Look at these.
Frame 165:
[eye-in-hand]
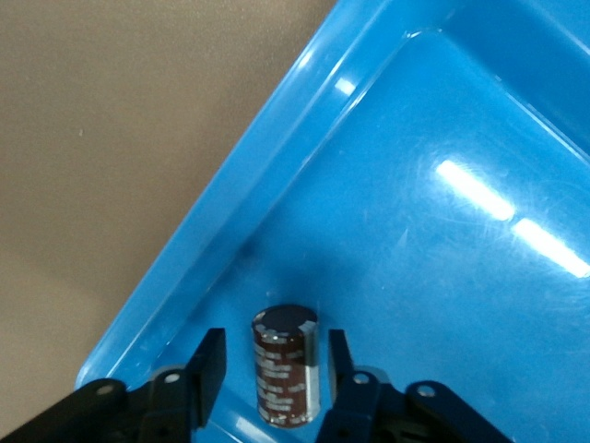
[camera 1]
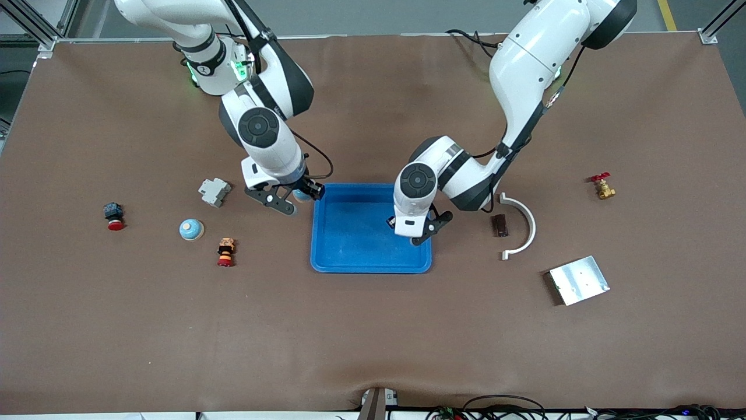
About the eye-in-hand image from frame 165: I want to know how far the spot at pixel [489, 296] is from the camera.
159 millimetres
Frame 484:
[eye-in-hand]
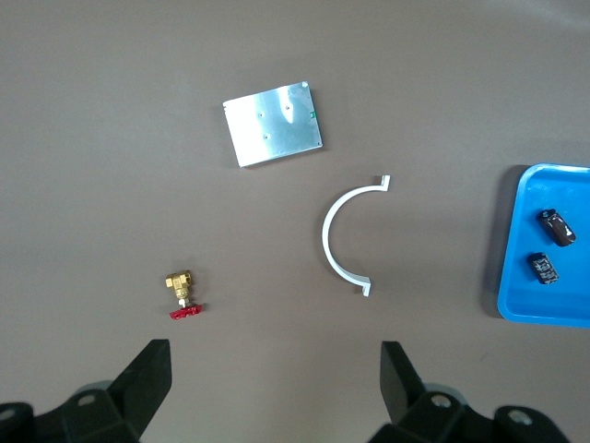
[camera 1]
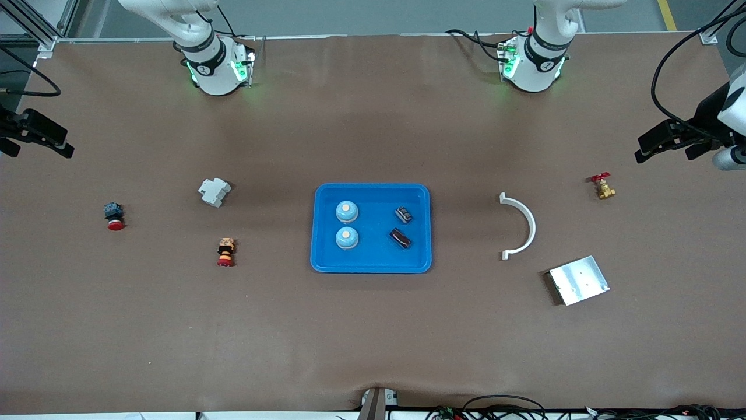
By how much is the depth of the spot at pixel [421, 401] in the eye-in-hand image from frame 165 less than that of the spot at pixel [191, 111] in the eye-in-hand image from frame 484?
463 millimetres
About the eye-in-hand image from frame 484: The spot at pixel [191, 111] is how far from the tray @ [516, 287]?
622 millimetres
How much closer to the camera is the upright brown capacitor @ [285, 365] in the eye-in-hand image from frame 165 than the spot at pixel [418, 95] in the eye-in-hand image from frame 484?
421 millimetres
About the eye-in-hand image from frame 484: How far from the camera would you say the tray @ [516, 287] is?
614 millimetres
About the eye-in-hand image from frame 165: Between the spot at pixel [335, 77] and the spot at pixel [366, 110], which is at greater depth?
the spot at pixel [366, 110]
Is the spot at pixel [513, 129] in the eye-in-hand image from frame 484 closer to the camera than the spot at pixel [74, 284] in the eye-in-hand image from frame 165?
nope
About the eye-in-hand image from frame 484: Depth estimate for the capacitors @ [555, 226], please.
572 millimetres
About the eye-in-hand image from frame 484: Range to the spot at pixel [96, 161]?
575 millimetres
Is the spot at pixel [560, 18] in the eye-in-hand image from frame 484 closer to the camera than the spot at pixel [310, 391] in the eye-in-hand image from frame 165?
nope
